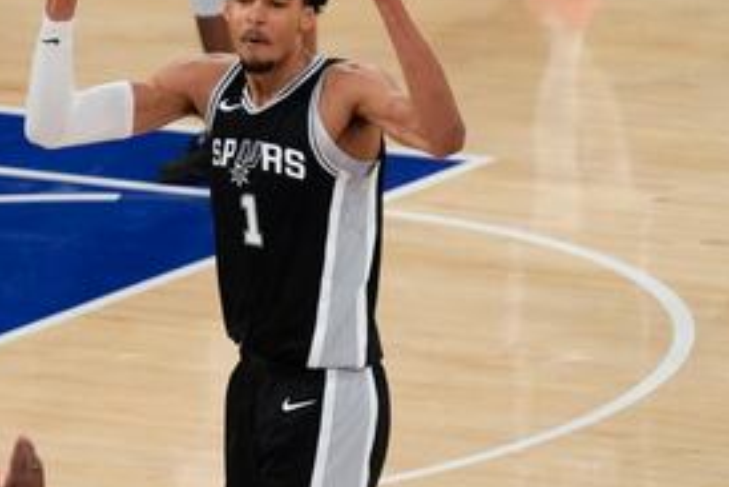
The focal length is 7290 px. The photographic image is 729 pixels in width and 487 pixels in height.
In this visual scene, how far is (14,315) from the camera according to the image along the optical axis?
26.3 m

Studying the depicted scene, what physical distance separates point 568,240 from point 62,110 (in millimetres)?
10630

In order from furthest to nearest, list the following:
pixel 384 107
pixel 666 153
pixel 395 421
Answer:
1. pixel 666 153
2. pixel 395 421
3. pixel 384 107

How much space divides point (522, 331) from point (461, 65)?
21.7 ft

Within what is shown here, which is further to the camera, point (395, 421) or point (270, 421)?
point (395, 421)

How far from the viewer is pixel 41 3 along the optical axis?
3419cm

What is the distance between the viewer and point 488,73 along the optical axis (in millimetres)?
32080

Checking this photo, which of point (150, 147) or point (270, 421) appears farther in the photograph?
point (150, 147)

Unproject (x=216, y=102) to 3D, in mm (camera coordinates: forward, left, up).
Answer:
(17007, 344, 329)

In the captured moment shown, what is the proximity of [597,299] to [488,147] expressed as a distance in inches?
144

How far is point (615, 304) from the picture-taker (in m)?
26.3

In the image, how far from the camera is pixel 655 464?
76.3 feet

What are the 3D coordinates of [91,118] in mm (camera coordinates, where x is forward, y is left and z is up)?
(17265, 646, 296)

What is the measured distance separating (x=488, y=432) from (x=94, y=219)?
4860 mm

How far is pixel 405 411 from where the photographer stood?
24299 mm

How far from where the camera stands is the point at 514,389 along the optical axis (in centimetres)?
2463

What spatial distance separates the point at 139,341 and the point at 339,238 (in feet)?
29.6

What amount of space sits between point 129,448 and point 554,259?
13.0 feet

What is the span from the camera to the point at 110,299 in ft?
87.3

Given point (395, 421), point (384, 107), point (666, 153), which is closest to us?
point (384, 107)

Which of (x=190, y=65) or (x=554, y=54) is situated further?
(x=554, y=54)

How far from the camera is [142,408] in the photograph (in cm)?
2439

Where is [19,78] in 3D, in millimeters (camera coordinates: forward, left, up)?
(31946, 1510, 723)
